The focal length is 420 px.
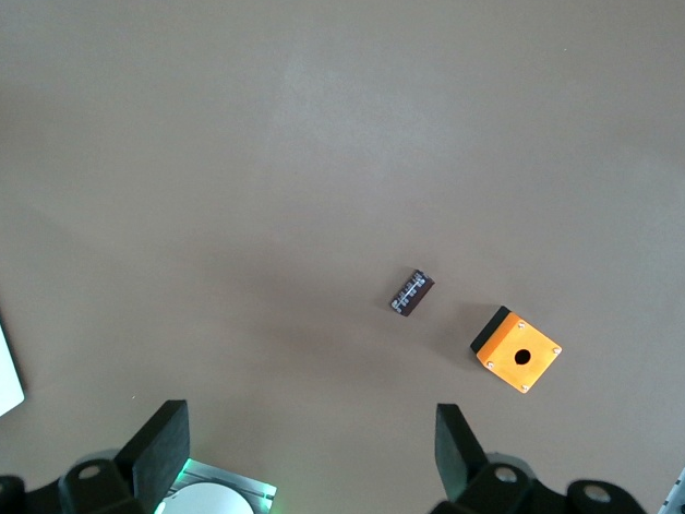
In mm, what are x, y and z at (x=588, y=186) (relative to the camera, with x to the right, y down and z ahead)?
(334, -96, 568)

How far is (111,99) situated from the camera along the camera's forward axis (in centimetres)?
55.2

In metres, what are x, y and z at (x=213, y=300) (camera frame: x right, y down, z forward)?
(-0.184, 0.062, 0.601)

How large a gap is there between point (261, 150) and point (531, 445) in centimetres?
59.2

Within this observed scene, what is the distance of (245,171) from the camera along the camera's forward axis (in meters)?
0.568

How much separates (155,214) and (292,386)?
31.4 centimetres

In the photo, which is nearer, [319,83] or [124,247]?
[319,83]

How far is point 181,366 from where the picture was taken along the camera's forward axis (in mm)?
619

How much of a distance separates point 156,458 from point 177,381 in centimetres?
55.0

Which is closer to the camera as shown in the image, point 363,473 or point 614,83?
point 614,83

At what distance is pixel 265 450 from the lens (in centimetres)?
64.4

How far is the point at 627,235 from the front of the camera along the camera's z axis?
58.0 cm

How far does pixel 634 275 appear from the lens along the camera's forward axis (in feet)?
1.937

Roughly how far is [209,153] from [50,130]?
21.4cm

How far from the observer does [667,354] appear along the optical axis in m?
0.611

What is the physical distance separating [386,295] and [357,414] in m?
0.190

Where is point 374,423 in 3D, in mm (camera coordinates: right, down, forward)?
(49, 253, 635)

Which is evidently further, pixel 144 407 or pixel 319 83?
pixel 144 407

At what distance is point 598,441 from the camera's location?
0.637 meters

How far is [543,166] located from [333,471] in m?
0.544

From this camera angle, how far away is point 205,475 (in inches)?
25.41
